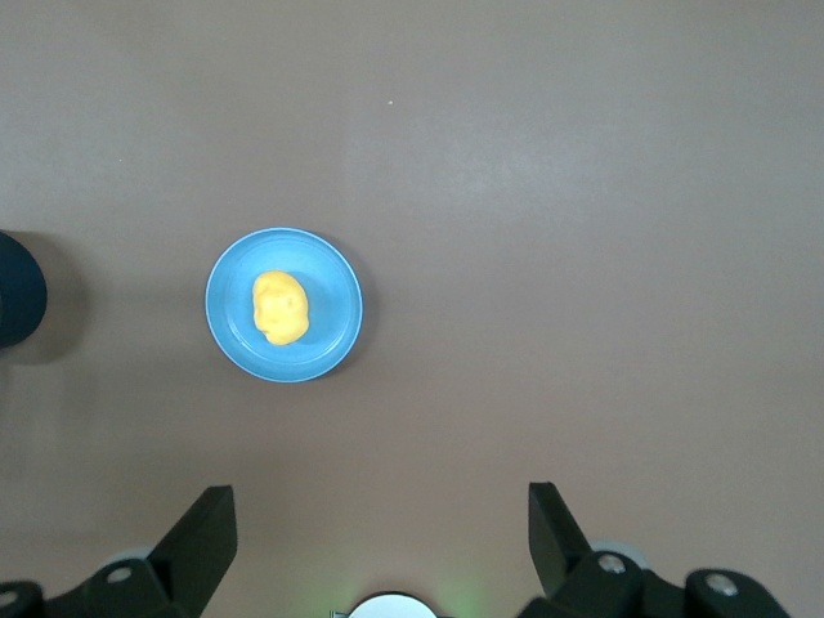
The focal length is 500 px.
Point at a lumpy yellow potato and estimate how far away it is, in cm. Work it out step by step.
Pixel: (281, 303)
Edges: (280, 272), (280, 344)
Apparent span = 344 - 272 = 72 px
Physical span ~ 8.8 cm
Distance from the camera = focal length * physical span / apparent span = 500 * 8.8 / 72 = 61.1 cm
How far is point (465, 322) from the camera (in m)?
0.649
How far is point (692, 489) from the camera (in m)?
0.689
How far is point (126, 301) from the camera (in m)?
0.647
